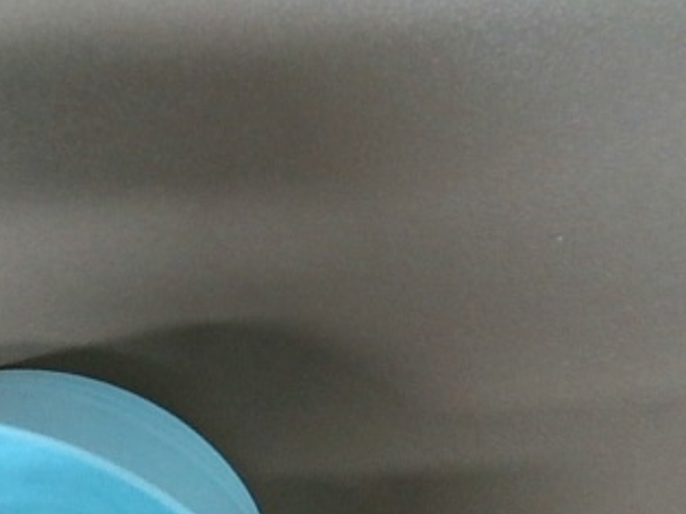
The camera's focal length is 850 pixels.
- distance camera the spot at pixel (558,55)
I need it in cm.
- 15.9 cm.
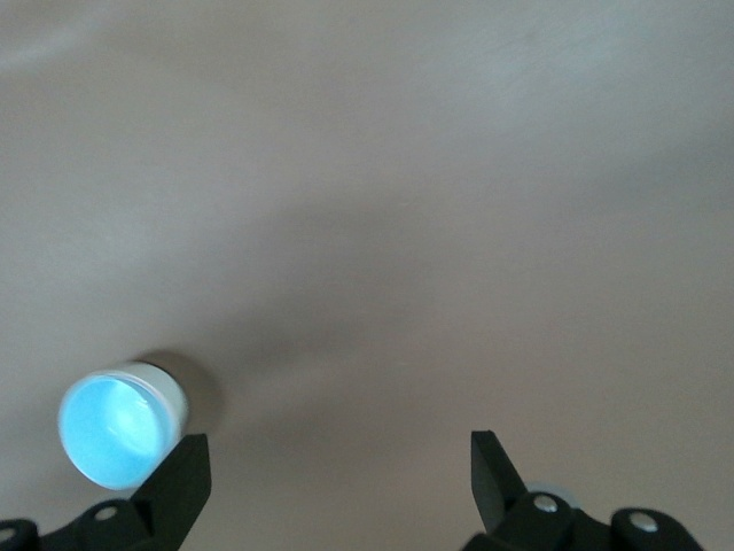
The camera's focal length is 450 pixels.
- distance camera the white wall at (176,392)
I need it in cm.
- 49.5 cm.
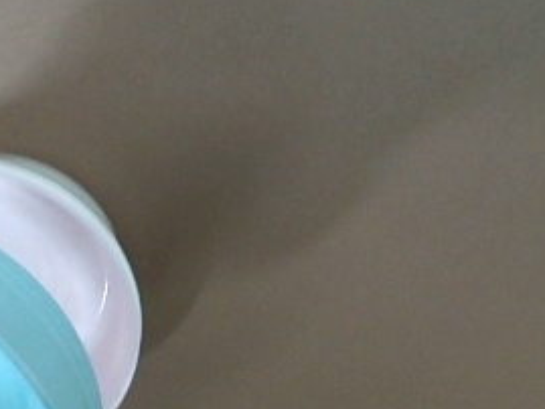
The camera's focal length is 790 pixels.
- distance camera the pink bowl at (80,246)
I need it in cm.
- 27.7 cm.
